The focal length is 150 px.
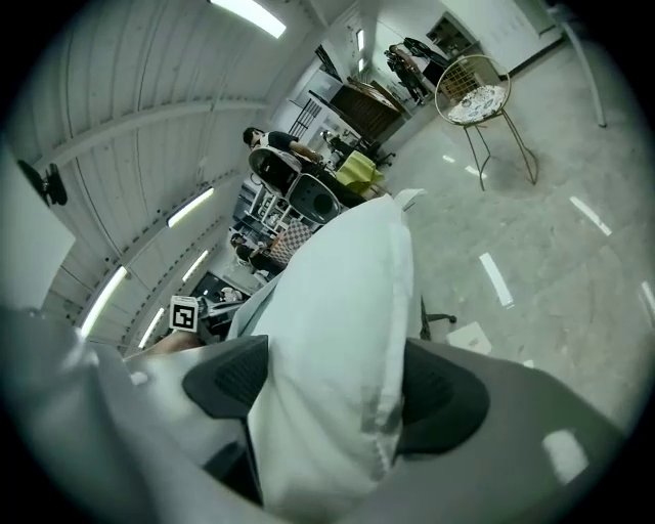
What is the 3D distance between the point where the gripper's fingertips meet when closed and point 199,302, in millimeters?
393

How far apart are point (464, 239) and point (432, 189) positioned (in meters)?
0.735

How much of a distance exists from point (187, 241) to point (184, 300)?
15.152 ft

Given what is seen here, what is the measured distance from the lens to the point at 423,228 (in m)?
1.100

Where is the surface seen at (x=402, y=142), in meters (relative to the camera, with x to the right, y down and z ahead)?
(1.548, -2.450, 2.490)

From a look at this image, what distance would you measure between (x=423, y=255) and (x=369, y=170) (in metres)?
1.235

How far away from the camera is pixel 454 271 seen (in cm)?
72.4

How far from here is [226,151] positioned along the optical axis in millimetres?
2608

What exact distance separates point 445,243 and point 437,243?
0.062m

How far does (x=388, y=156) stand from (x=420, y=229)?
2.367 meters

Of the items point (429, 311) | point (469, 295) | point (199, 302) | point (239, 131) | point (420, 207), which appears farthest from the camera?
point (239, 131)

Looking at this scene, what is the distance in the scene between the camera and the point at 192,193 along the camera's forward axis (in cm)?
248.3

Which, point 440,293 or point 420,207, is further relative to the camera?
point 420,207

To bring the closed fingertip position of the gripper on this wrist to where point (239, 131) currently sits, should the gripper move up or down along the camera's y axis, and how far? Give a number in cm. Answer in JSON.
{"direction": "up", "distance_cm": 288.2}

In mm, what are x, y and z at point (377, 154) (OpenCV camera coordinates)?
(1010, -2184, 2640)

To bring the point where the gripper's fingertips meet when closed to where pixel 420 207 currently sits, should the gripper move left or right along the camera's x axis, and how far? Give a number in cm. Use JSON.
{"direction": "right", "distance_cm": 86.9}

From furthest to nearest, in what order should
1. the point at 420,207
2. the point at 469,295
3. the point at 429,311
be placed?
1. the point at 420,207
2. the point at 429,311
3. the point at 469,295

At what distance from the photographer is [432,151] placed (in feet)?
4.955

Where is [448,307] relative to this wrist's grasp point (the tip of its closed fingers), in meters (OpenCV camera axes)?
(0.635, 0.177, 0.552)

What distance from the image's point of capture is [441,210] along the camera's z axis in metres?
1.016

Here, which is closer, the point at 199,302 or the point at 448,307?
the point at 199,302

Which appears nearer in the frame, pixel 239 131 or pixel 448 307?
pixel 448 307

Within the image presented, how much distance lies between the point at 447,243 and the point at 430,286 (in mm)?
315

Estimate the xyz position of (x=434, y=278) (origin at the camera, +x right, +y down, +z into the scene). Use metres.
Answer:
(0.647, 0.095, 0.816)

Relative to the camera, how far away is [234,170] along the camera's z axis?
11.466ft

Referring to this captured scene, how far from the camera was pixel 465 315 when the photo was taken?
566 mm

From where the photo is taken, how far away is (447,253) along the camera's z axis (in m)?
0.817
